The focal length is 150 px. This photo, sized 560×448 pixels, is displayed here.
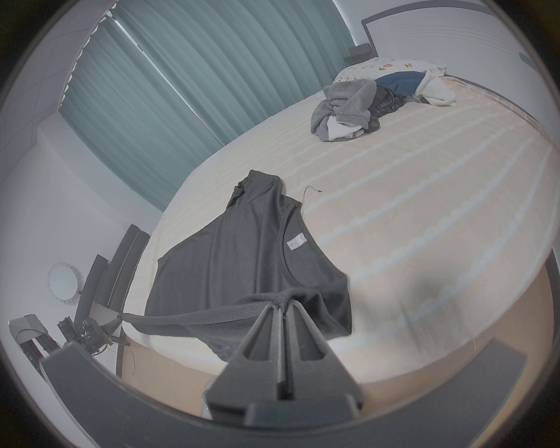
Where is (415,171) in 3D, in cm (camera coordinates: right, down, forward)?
(24.9, -9.5, 21.0)

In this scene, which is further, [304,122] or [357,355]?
[304,122]

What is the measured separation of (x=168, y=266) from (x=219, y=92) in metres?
1.592

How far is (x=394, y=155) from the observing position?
254mm

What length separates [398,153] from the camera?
0.251 meters

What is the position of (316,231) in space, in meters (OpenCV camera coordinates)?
(0.063, 0.013, 0.255)

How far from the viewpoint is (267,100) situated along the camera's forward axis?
123.0cm

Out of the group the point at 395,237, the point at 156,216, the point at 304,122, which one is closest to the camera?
the point at 395,237

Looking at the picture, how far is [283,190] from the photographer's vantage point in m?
0.368

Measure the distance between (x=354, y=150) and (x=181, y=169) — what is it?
2145mm

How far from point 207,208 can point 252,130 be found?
2.816 ft

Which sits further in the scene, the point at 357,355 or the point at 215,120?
the point at 215,120

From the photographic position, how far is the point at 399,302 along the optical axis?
0.445 ft

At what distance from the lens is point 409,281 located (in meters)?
0.141

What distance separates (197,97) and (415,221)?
74.34 inches

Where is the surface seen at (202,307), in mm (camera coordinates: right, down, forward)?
(-161, 175, 270)

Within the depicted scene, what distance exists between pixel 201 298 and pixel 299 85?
174.8 centimetres

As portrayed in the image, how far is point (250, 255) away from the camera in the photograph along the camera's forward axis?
29.2cm

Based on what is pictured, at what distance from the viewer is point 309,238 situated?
0.824 ft

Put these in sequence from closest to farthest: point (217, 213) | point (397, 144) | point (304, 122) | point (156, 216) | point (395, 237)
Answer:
point (395, 237) < point (397, 144) < point (217, 213) < point (304, 122) < point (156, 216)

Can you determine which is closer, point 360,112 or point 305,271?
point 305,271

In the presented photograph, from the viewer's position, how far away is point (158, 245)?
0.662 meters

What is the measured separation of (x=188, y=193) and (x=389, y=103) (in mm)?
1134
